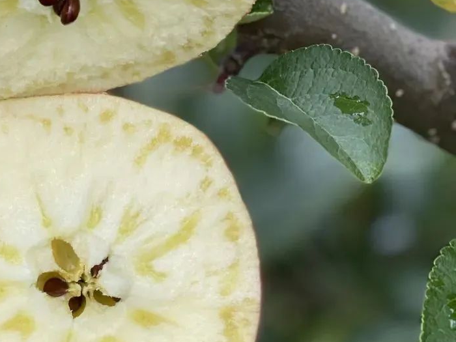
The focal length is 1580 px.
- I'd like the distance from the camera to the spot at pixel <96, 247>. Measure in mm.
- Somewhere near 340 mm.
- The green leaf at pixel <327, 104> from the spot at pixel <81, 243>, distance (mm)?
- 64 mm or so.
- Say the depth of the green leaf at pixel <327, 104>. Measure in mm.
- 310 mm from the camera.
